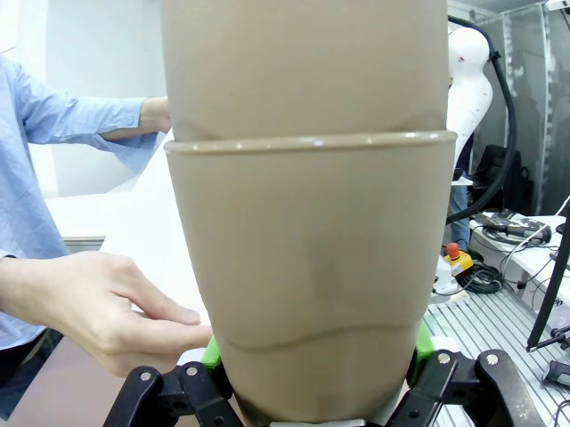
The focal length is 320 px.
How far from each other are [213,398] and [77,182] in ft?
7.226

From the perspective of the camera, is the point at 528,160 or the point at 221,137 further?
the point at 528,160

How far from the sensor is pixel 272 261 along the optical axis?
6.8cm

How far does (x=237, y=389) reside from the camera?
9.6 centimetres

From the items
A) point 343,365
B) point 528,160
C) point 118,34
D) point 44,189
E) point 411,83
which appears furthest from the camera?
point 528,160

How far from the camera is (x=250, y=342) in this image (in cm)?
8.1

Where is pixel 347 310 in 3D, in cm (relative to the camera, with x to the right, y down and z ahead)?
(1.5, 2.1, 7.3)

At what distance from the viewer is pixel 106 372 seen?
411mm

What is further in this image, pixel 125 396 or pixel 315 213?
pixel 125 396

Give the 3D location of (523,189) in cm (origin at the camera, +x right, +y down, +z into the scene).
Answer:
(211.3, -27.5, 232.0)

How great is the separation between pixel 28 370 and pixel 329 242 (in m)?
0.685

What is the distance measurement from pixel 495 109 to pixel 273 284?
3928 millimetres

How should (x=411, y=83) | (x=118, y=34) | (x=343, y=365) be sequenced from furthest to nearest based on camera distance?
(x=118, y=34), (x=343, y=365), (x=411, y=83)

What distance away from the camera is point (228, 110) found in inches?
2.39

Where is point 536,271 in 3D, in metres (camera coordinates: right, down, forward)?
(0.709, 0.146, 0.709)

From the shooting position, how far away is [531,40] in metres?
2.132

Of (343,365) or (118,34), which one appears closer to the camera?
(343,365)

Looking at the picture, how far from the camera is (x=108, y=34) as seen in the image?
6.522 feet

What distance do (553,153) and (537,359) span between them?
2715 millimetres

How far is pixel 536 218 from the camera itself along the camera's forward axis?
3.534ft

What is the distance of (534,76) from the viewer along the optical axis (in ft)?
7.356

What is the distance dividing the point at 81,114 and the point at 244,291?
2.042 ft

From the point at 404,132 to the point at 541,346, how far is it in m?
0.665
